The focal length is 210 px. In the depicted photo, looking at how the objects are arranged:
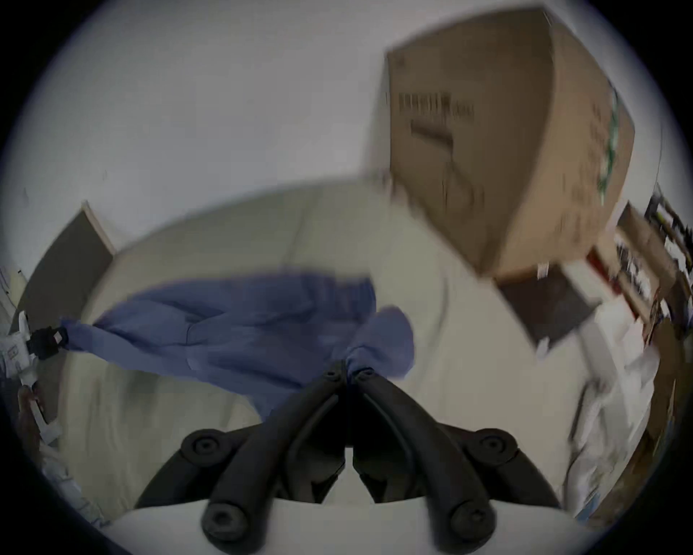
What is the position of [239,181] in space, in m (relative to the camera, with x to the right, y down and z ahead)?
(-0.404, -0.364, 0.651)

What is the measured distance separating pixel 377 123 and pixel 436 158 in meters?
0.353

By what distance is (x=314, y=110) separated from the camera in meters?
0.523

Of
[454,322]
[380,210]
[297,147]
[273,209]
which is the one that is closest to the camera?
[454,322]

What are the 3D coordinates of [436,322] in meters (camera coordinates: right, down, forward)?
(0.130, 0.065, 0.274)

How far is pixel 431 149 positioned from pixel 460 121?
0.132 m

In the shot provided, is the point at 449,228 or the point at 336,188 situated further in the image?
the point at 336,188

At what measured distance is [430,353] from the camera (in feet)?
0.797

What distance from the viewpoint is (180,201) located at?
63.1 cm

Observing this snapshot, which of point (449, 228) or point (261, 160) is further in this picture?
point (261, 160)

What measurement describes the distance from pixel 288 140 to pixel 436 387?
0.776 m

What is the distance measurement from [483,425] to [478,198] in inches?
13.41

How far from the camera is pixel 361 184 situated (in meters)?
0.626

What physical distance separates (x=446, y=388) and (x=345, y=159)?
29.39 inches

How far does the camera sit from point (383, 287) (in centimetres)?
32.5

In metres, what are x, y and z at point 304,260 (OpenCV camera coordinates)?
(-0.079, -0.033, 0.382)

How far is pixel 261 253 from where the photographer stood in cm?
41.2

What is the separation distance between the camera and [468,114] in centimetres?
23.4

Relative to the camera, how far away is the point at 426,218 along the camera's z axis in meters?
0.466

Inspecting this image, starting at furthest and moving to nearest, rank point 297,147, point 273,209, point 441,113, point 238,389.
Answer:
point 297,147, point 273,209, point 441,113, point 238,389

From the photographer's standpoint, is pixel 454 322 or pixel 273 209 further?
pixel 273 209

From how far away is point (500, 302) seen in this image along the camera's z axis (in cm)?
28.4

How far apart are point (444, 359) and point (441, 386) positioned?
37 mm
